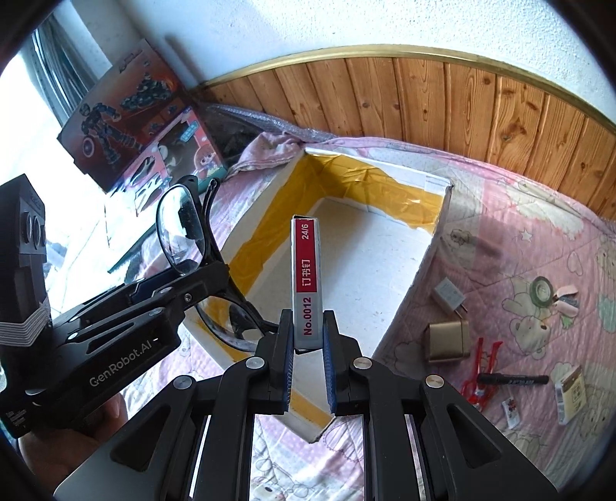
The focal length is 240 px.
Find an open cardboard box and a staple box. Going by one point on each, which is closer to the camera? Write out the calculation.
Open cardboard box: at (385, 251), depth ≈ 34.7 cm
Staple box: at (306, 278), depth ≈ 11.5 cm
Compare the depths: 11.5 < 34.7
Closer to the camera: staple box
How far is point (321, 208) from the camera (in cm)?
42.1
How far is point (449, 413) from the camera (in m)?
0.052
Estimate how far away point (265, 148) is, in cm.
54.8
